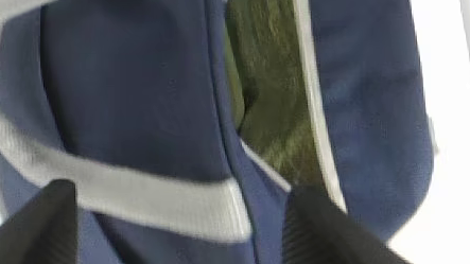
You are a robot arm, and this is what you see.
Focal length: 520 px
The vertical component of the navy fabric located at <361, 12>'s offset from the gripper axis, in the wrist image, is 1.6 cm up.
The left-right offset of the navy fabric located at <361, 12> with respect to the end effector is 9.1 cm right.
Looking down the gripper's axis, the fingertips are behind the navy fabric located at <361, 12> by 16.5 cm.
